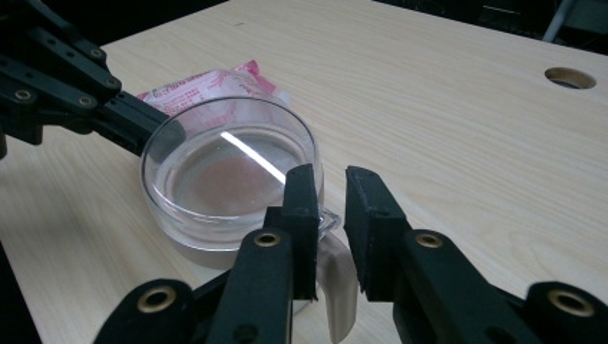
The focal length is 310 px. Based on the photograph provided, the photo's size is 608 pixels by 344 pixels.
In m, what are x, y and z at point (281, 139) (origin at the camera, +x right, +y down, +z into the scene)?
(-0.011, -0.016, 0.160)

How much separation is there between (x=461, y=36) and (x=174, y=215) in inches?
18.66

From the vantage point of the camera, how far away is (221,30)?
0.498 m

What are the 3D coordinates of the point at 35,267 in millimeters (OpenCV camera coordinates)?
(-192, 69, 221)

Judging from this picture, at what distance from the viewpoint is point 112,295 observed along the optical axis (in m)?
0.203

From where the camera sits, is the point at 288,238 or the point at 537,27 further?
the point at 537,27

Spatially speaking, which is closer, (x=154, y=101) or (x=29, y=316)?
(x=29, y=316)

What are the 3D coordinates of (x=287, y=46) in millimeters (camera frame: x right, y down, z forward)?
(-23, -179, 446)

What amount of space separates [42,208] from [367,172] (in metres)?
0.288

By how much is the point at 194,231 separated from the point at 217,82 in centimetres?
20.6

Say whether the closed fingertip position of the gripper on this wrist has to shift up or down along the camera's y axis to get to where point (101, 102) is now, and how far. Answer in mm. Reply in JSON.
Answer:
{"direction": "up", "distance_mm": 43}

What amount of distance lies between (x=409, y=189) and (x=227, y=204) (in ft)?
0.551

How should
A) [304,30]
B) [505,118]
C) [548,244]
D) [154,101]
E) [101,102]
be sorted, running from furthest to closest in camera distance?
[304,30]
[505,118]
[154,101]
[548,244]
[101,102]

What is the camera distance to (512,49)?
0.411 metres

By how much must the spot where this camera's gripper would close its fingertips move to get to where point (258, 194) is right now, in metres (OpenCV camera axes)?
(-0.029, 0.004, 0.028)

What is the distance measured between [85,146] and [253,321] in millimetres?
342

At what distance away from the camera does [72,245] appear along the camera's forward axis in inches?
9.15

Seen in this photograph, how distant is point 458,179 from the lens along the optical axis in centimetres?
25.9

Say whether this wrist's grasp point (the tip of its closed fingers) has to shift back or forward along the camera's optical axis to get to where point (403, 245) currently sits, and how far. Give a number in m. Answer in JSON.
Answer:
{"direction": "back", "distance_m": 0.042}

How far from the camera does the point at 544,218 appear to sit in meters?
0.229

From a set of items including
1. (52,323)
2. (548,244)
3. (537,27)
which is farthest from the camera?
(537,27)

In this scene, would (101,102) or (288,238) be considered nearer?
(288,238)

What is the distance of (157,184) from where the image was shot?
0.129 m

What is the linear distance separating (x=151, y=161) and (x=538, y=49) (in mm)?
489

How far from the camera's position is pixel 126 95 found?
6.59 inches

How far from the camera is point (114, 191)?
10.55 inches

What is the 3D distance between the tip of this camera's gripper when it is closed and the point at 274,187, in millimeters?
37
